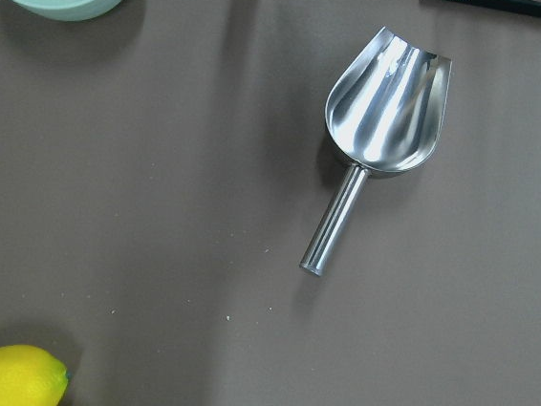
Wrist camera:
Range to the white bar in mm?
I don't see a white bar.
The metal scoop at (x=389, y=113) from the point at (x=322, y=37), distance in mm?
99 millimeters
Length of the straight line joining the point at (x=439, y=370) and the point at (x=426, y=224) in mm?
124 millimeters
